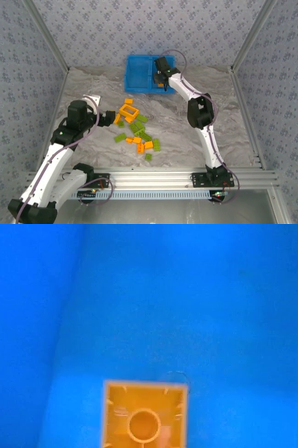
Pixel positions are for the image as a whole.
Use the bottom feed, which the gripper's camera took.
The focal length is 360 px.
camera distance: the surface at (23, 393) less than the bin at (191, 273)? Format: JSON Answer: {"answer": true}
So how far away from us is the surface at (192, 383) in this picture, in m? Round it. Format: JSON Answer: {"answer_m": 0.18}
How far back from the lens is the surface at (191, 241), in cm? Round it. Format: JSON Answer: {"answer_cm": 21}
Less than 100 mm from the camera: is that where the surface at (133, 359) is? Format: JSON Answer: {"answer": false}
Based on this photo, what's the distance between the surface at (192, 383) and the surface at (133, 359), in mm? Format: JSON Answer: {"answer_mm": 32}
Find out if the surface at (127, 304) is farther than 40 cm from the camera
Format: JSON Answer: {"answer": false}
